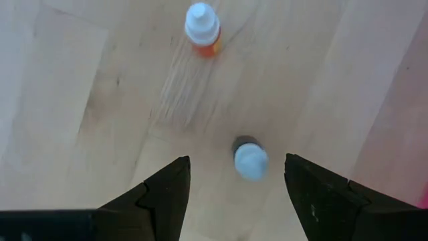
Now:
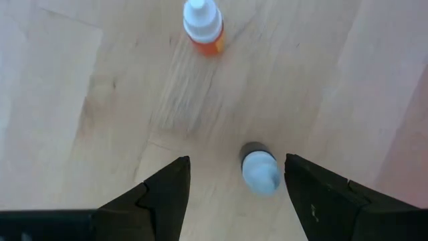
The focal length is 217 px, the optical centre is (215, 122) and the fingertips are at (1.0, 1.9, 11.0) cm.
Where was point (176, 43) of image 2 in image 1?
[175, 43]
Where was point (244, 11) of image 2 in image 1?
[241, 14]
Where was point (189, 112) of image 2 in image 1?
[187, 107]
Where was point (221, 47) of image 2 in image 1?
[218, 49]
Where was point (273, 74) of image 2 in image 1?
[264, 74]
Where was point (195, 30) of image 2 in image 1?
[195, 34]
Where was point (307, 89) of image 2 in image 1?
[294, 88]
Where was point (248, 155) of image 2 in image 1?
[240, 147]
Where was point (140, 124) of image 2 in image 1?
[141, 119]
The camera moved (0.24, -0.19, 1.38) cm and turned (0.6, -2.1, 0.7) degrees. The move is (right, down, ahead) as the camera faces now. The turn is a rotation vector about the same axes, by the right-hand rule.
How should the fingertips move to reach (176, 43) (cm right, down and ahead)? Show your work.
Same point in image 1: (175, 43)
Lens distortion: small
Without the rotation = (175, 43) rotated by (-0.6, 2.1, -0.7) degrees = (182, 46)
Shift in x = 182 - 176 = 6 px, too small to triangulate
Depth ≈ 13.3 cm
Right of the camera = (x - centre x) · depth / focal length = (176 - 215) · 13.3 / 217 = -2.4 cm
Down from the camera = (y - centre y) · depth / focal length = (43 - 122) · 13.3 / 217 = -4.8 cm
From the fingertips = (right, down, depth) - fingertips = (-2.4, -4.8, 13.3) - (1.0, 1.9, 11.0) = (-3.4, -6.7, 2.3) cm
Between the fingers? no
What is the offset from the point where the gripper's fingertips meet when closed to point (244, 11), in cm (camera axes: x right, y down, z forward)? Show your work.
Same point in image 1: (241, 14)
Lens distortion: small
Without the rotation = (241, 14) rotated by (-0.6, 2.1, -0.7) degrees = (248, 16)
Shift in y = 16 - 11 = 5 px, too small to triangulate
Depth ≈ 12.8 cm
Right of the camera = (x - centre x) · depth / focal length = (244 - 215) · 12.8 / 217 = 1.7 cm
Down from the camera = (y - centre y) · depth / focal length = (11 - 122) · 12.8 / 217 = -6.5 cm
From the fingertips = (right, down, depth) - fingertips = (1.7, -6.5, 12.8) - (1.0, 1.9, 11.0) = (0.7, -8.4, 1.8) cm
Between the fingers? no
